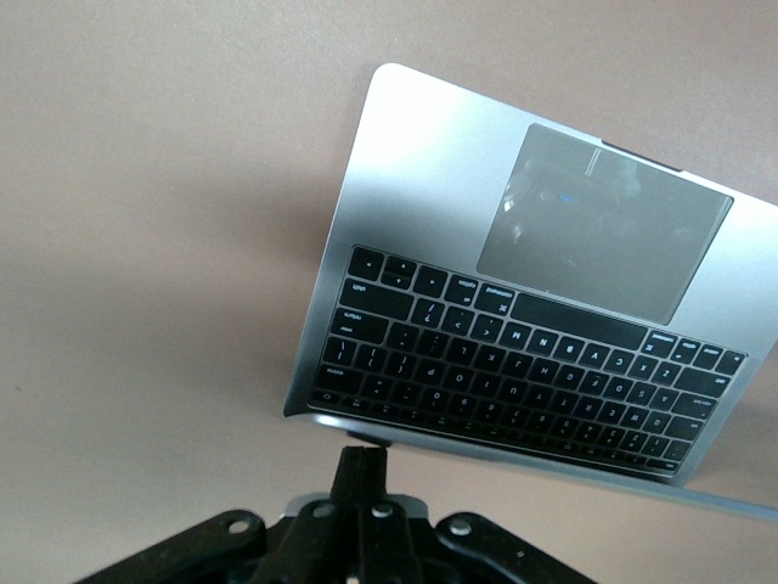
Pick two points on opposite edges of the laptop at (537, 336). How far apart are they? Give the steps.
True span ≈ 20.9 cm
Edge pixels: (503, 460), (594, 138)
Span in pixels = √((594 − 503)² + (460 − 138)²) = 335 px
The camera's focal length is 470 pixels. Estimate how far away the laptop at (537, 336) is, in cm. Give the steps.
Depth = focal length × true span / span in pixels = 470 × 20.9 / 335 = 29.3 cm
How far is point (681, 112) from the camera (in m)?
0.254
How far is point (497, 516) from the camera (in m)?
0.345
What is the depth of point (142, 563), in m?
0.096
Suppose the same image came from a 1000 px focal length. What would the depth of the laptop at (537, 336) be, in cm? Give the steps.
Depth = focal length × true span / span in pixels = 1000 × 20.9 / 335 = 62.4 cm
